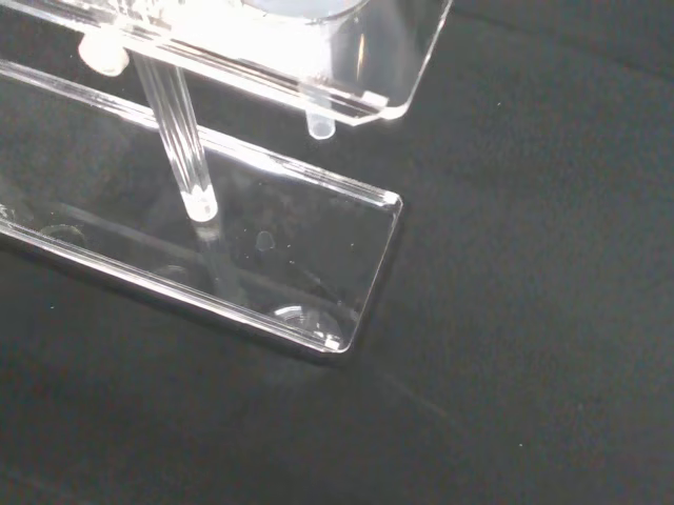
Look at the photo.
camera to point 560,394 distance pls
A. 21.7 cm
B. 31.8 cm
B. 31.8 cm
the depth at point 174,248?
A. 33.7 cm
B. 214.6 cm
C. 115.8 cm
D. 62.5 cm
A. 33.7 cm
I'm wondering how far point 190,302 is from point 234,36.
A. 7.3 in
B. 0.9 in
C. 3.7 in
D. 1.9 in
A. 7.3 in
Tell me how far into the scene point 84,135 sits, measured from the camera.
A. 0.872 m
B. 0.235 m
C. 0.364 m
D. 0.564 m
C. 0.364 m
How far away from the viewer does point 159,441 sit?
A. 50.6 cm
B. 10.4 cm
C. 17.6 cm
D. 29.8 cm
D. 29.8 cm
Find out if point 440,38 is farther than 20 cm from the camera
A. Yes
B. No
A. Yes
